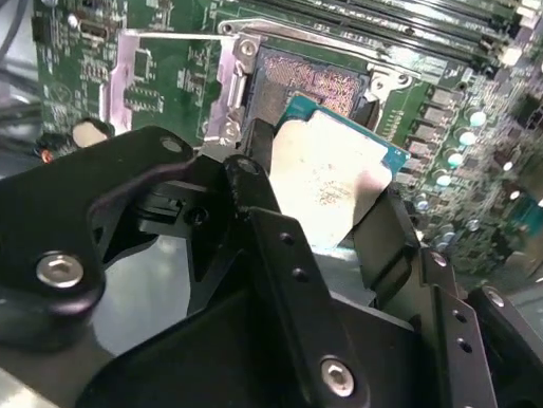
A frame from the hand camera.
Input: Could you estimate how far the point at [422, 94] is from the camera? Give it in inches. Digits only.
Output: 8.7
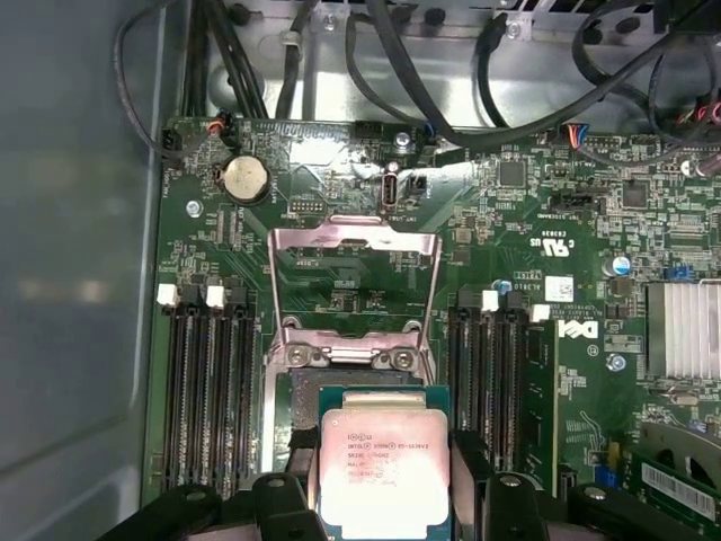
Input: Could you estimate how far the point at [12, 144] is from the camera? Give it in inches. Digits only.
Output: 4.7
